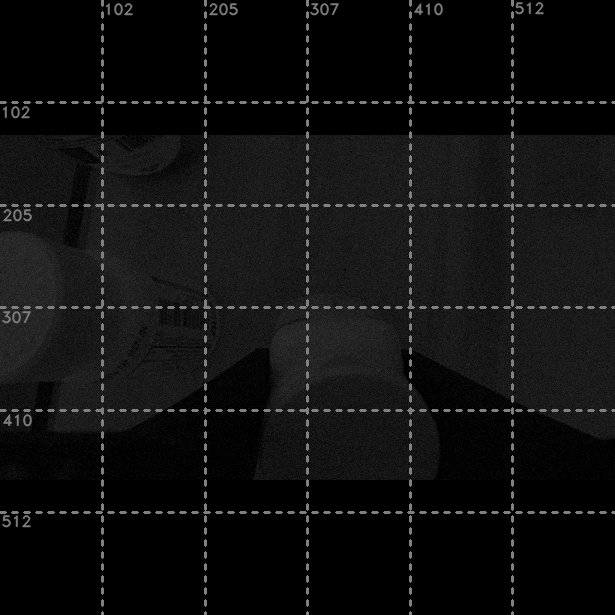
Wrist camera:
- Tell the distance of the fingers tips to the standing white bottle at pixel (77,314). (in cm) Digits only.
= 7.8
